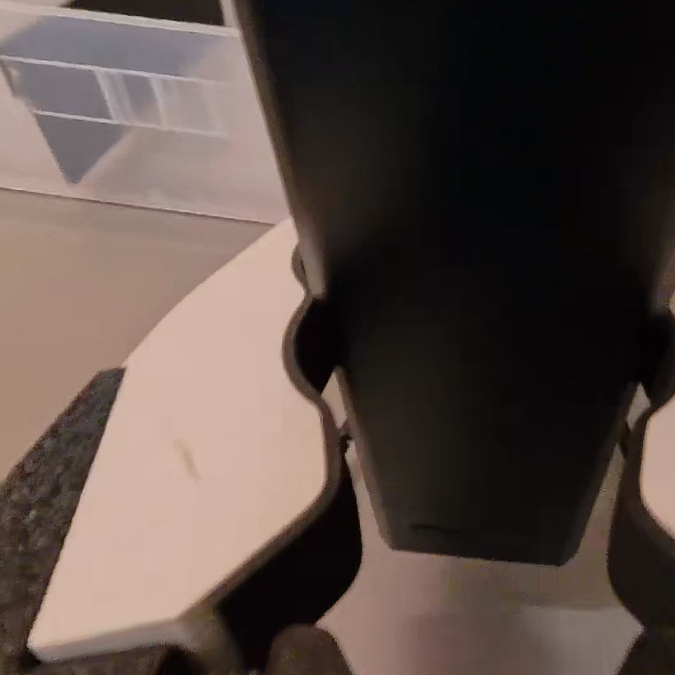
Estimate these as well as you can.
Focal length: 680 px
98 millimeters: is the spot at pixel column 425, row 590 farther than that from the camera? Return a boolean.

true

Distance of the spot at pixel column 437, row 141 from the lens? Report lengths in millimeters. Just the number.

72

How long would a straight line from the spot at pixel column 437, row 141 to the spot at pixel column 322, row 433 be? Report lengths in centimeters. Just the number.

3.6

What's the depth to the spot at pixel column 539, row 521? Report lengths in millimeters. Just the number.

137

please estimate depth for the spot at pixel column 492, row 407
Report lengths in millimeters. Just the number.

110

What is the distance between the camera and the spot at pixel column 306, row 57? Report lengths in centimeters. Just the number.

6.8

